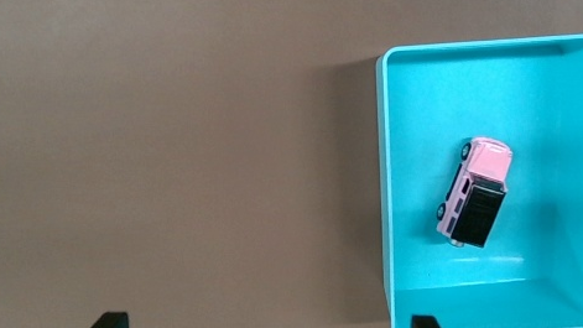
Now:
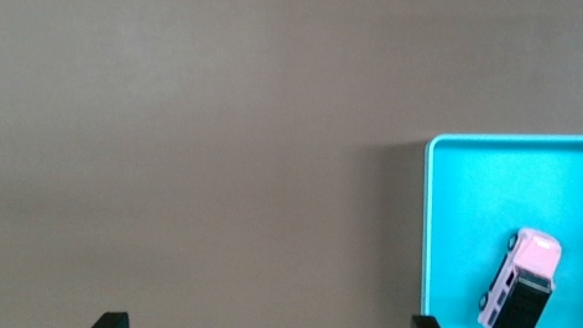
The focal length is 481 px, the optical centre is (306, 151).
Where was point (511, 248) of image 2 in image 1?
[465, 157]
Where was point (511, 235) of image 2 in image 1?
[465, 145]
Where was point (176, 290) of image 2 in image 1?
[131, 236]
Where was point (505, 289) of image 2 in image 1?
[462, 197]
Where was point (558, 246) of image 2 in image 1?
[509, 151]
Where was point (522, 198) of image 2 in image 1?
[473, 107]
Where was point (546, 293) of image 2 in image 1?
[500, 196]
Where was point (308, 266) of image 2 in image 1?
[267, 196]
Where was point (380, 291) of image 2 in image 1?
[341, 213]
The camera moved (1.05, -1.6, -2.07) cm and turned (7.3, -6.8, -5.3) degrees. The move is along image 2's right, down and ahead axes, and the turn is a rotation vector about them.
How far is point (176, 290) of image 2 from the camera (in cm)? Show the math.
Same point in image 1: (131, 236)
Lens distortion: small
Corrected for the turn = (131, 236) rotated by (-7.3, 6.8, 5.3) degrees = (179, 283)
Parallax in y = 283 - 290 = -7 px, too small to triangulate
Depth ~ 62.3 cm
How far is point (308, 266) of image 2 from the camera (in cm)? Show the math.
Same point in image 1: (267, 196)
Lens distortion: small
Corrected for the turn = (267, 196) rotated by (-7.3, 6.8, 5.3) degrees = (317, 257)
Parallax in x = 317 - 308 = 9 px, too small to triangulate
Depth ~ 60.0 cm
